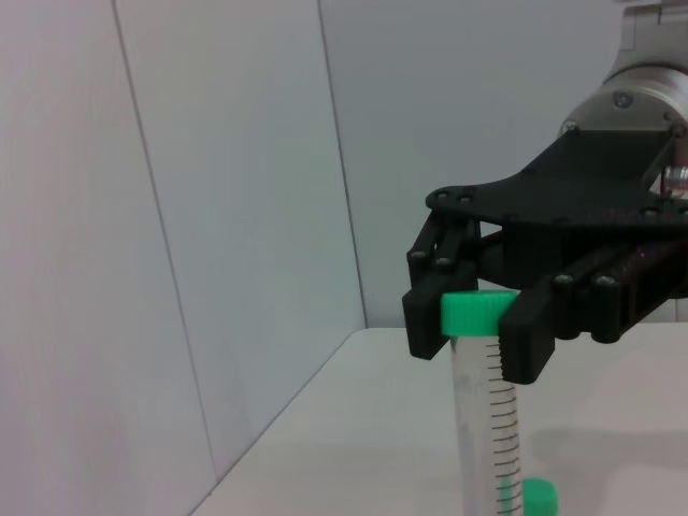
Camera-wise, the spot at (53,192) or the spot at (298,417), which is closer?
the spot at (53,192)
Find the depth of the spot at (346,423). (Unit: cm)
64.4 centimeters
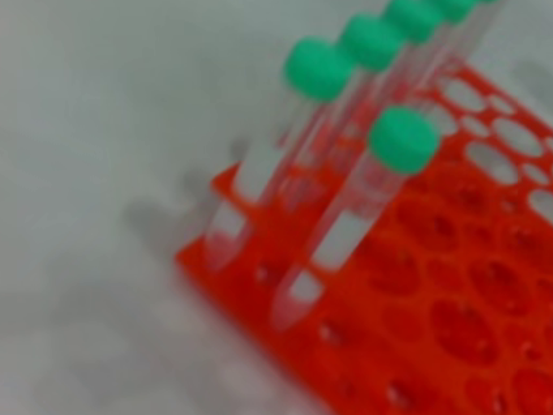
Camera-wise, the spot at (0,371) or the spot at (487,90), which is closer?
the spot at (0,371)
Find the depth of the spot at (398,349). (Unit: cm)
26.2 centimeters
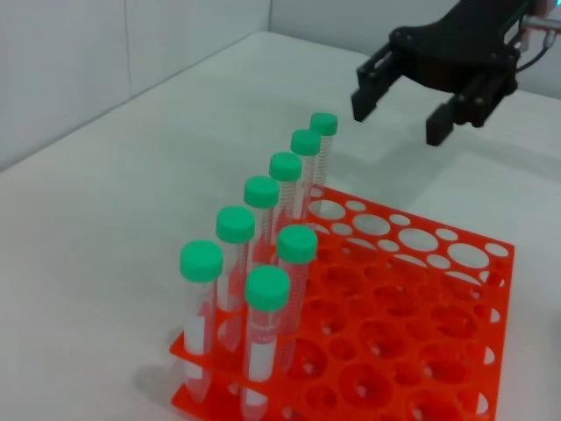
Camera-wise, the spot at (213,93) or the spot at (401,330), which is closer?
the spot at (401,330)
Find the depth of the spot at (131,321). (Unit: cm)
36.5 centimeters
